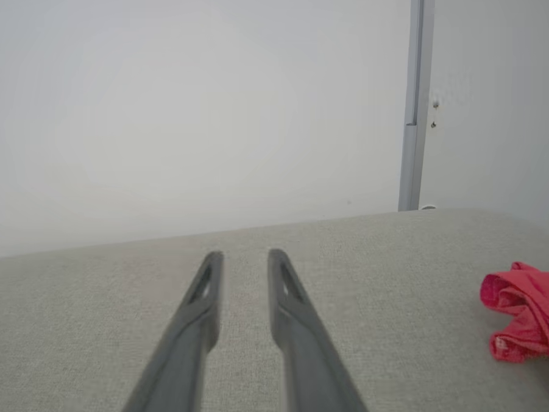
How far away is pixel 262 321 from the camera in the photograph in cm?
28.4

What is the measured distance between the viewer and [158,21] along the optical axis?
468 mm

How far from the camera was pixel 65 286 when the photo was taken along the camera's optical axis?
36.8 cm

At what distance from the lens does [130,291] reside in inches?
13.41

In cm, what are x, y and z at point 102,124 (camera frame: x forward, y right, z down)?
(51.4, -31.2, -14.9)

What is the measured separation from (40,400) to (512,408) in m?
0.355

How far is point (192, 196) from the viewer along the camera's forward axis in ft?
1.969

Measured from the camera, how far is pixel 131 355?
0.851 ft

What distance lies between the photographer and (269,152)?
0.598 m

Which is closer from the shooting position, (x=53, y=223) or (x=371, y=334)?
(x=371, y=334)

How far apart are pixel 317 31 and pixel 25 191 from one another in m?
0.620

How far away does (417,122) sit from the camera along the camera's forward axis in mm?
625

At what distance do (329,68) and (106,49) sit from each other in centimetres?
38.6

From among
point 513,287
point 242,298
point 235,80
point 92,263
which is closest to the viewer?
point 513,287

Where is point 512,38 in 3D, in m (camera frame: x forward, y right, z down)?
(0.587, 0.437, -0.308)

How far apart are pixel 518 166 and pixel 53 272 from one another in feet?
2.981

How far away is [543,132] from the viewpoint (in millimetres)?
663

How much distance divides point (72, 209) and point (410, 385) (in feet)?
2.027

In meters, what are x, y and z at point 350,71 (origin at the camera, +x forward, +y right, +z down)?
(0.560, 0.135, -0.243)

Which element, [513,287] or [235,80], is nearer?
[513,287]

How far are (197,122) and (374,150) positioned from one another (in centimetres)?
35.1

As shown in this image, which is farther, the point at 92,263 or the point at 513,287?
the point at 92,263

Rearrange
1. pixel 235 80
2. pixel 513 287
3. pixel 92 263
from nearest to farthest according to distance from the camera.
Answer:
pixel 513 287 < pixel 92 263 < pixel 235 80
